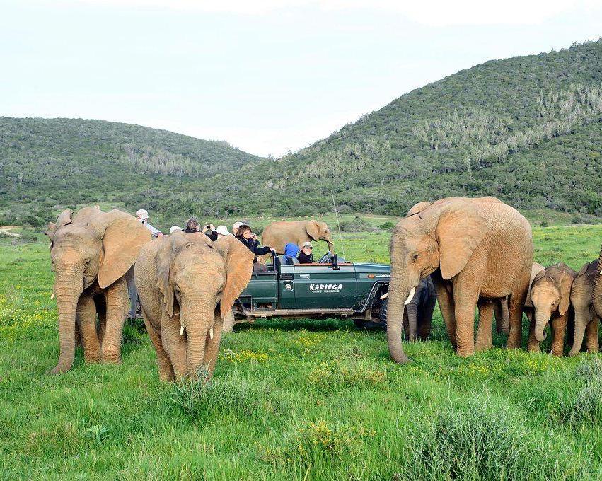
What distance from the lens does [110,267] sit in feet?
30.2

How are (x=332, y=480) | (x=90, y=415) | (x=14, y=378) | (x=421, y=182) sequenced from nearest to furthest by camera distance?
(x=332, y=480) < (x=90, y=415) < (x=14, y=378) < (x=421, y=182)

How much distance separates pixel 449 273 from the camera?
896 centimetres

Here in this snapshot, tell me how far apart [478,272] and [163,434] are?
6.02 metres

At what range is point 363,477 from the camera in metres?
4.15

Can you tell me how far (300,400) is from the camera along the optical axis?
640 centimetres

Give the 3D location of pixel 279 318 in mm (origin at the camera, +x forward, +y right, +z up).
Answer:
(12211, -463, -1707)

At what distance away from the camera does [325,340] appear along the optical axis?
10.8 m

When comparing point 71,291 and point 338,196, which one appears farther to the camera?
point 338,196

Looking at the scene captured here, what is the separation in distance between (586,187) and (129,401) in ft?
206

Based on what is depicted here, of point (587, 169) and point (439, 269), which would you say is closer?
point (439, 269)

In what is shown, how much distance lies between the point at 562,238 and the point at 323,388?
26.1 metres

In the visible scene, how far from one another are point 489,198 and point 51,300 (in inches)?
497

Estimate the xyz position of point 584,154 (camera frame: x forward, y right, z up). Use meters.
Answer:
(69.44, 35.22, 10.67)

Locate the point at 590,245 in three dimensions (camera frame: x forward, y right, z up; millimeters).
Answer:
(26297, 13604, -216)

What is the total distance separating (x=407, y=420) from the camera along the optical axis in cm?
515

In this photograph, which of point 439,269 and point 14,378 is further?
point 439,269

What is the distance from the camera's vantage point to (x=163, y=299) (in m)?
6.82

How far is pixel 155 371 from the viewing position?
8172 mm

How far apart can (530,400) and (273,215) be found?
1944 inches

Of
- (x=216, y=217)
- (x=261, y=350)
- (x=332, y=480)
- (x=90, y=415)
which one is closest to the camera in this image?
(x=332, y=480)

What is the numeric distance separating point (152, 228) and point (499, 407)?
29.9 ft

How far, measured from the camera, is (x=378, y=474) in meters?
4.21
